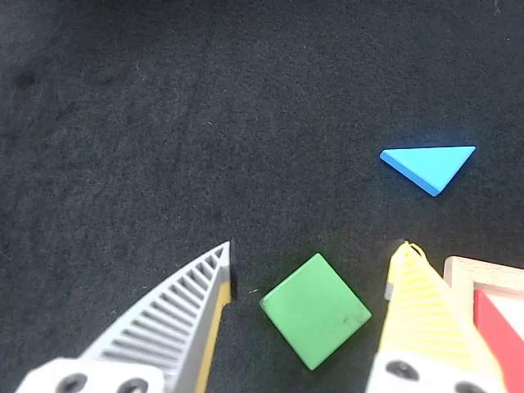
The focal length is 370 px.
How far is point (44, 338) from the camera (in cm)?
16.6
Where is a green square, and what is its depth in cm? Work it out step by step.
Pixel: (315, 309)
Opposite edges: (286, 277), (342, 344)
Size in pixels = √((342 − 286)² + (344 − 277)²) = 87 px
Real size ≈ 3.6 cm
Distance = focal length × real size ÷ size in pixels = 370 × 3.6 ÷ 87 = 15.3 cm
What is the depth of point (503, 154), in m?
0.196
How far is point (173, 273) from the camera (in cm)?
17.5
